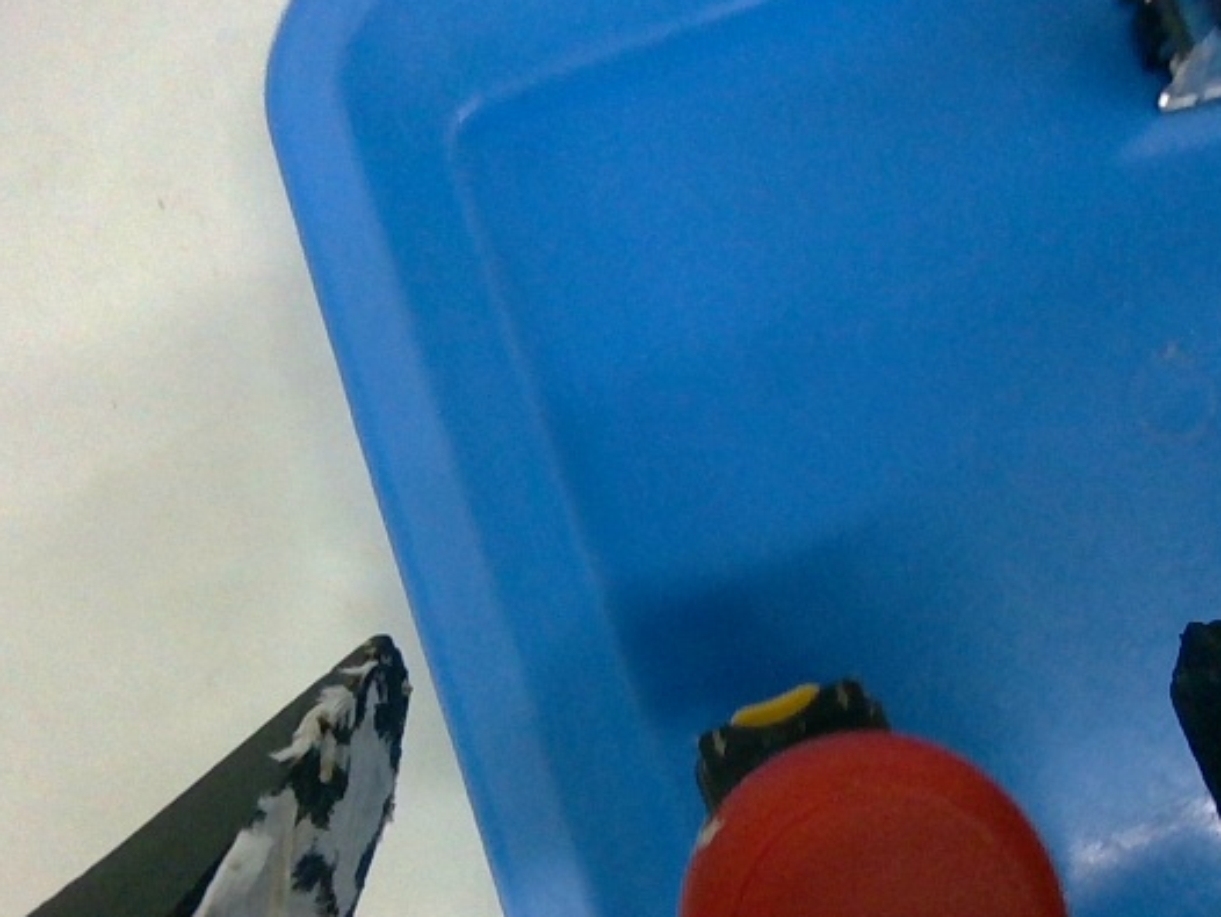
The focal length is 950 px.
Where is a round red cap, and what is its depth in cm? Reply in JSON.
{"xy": [873, 869], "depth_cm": 8.1}
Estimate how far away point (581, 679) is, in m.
0.16
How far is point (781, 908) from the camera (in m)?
0.08
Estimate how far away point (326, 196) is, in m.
0.16
